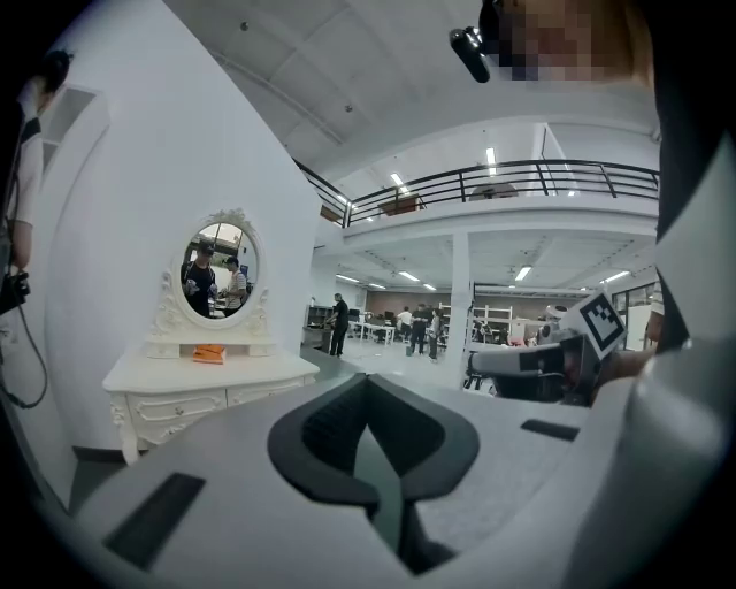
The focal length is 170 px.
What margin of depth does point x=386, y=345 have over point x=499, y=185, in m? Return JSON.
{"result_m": 3.66}

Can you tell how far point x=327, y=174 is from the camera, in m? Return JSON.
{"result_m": 4.63}

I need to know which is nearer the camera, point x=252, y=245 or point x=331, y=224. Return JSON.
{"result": "point x=252, y=245"}

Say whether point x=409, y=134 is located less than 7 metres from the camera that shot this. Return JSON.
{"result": true}

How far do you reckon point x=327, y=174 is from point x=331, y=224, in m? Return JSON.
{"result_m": 2.40}

